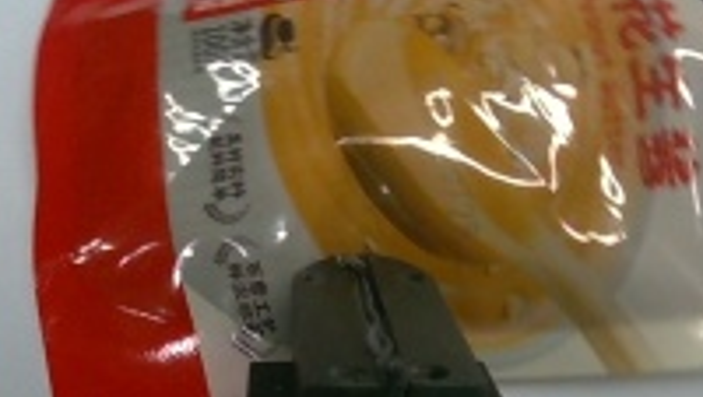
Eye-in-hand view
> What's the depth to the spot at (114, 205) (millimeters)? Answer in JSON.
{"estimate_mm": 116}
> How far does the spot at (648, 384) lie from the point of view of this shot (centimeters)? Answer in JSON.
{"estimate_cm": 11.2}
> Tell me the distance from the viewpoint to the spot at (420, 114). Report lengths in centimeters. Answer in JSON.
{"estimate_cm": 10.8}
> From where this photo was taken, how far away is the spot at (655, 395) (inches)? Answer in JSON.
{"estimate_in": 4.4}
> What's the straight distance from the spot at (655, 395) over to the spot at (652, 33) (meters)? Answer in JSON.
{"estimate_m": 0.051}
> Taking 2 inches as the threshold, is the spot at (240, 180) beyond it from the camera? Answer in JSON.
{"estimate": true}
